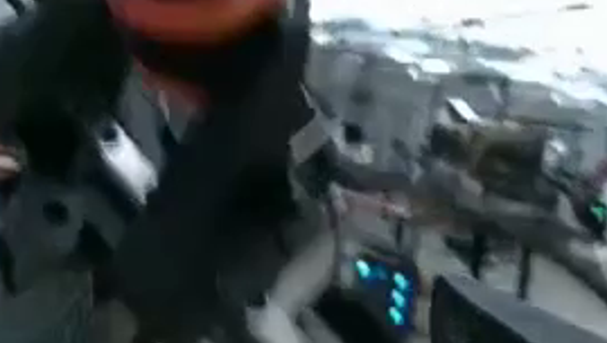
closer to camera: the spot at (298, 213) or the spot at (515, 23)?

the spot at (298, 213)

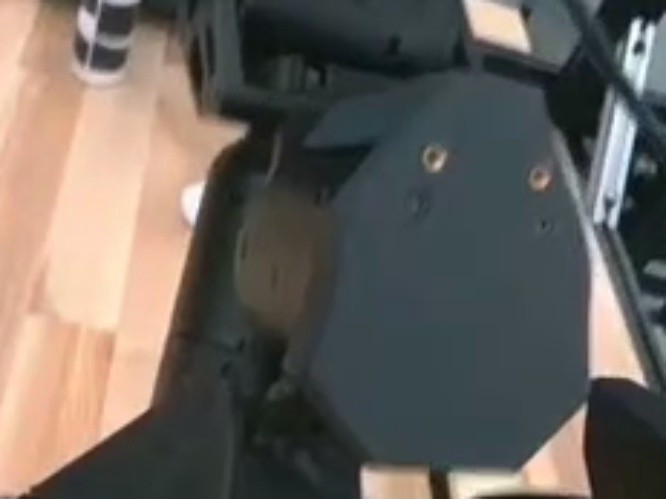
closer to camera: the spot at (18, 304) or the spot at (151, 171)?

the spot at (18, 304)

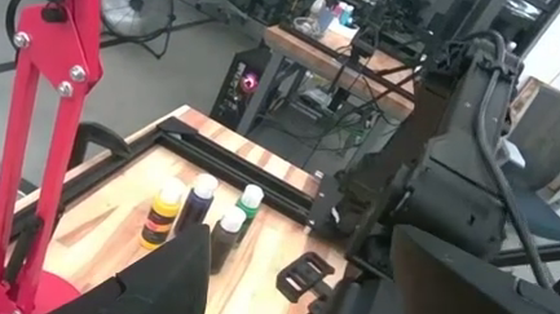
closer to camera: the spot at (401, 189) or the spot at (214, 10)?

the spot at (401, 189)

